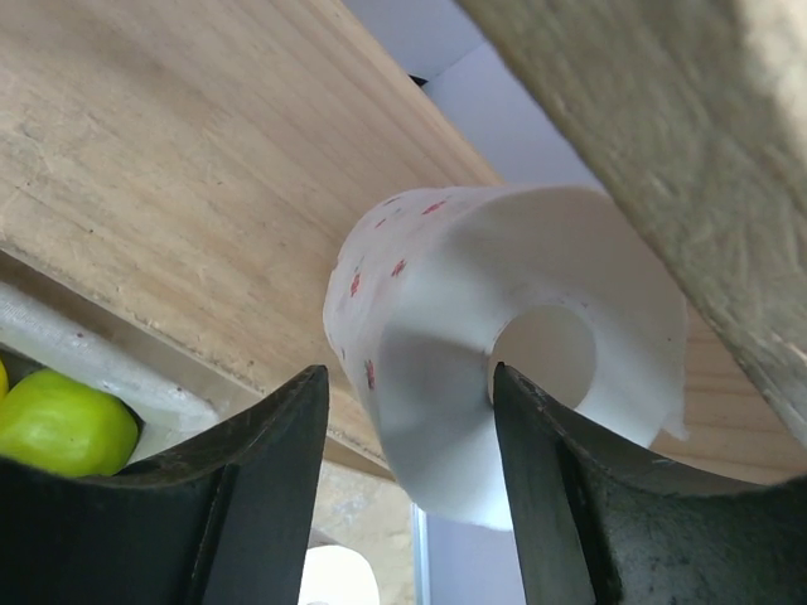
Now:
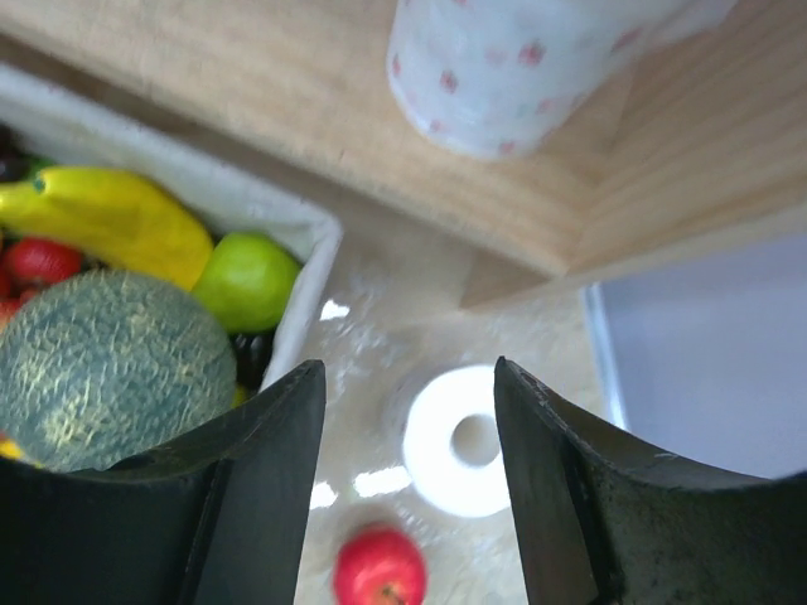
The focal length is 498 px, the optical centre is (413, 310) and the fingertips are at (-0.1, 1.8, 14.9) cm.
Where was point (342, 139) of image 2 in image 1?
[254, 344]
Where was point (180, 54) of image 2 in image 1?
[64, 212]
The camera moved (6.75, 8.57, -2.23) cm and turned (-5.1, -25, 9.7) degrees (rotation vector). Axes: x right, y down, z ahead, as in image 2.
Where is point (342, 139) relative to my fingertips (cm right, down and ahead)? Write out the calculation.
Same point in image 1: (254, 344)
Lens distortion: small
With the camera's turn undone = (254, 344) rotated by (5.1, 25, -9.7) degrees = (480, 306)
Disparity in y = 306 - 139 = 167 px
Pixels from centre = 306 - 310 = -4 px
Depth = (focal length · move down - pixels from centre · move ahead) / disparity = (498 · 8.57 - (-4) · (-2.23)) / 167 = (4267.86 - 8.92) / 167 = 4258.94 / 167 = 25.5 cm
Right of the camera = (x - centre x) · depth / focal length = (342 - 413) · 25.5 / 498 = -3.6 cm
Down from the camera = (y - centre y) · depth / focal length = (139 - 310) · 25.5 / 498 = -8.8 cm
Offset = (right, down, depth) - fingertips = (-3.6, -8.8, 25.5) - (-0.1, 1.8, 14.9) = (-3.5, -10.6, 10.6) cm
Is that point where the fingertips would close? no
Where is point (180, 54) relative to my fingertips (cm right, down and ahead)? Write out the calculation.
Same point in image 1: (64, 212)
Lens distortion: small
With the camera's turn undone = (64, 212) rotated by (5.1, 25, -9.7) degrees = (309, 220)
Disparity in y = 220 - 54 = 166 px
Pixels from centre = 220 - 310 = -90 px
Depth = (focal length · move down - pixels from centre · move ahead) / disparity = (498 · 8.57 - (-90) · (-2.23)) / 166 = (4267.86 - 200.7) / 166 = 4067.16 / 166 = 24.5 cm
Right of the camera ≈ -11.6 cm
Down from the camera ≈ -12.8 cm
Offset = (right, down, depth) - fingertips = (-11.6, -12.8, 24.5) - (-0.1, 1.8, 14.9) = (-11.5, -14.6, 9.6) cm
Is that point where the fingertips would close? no
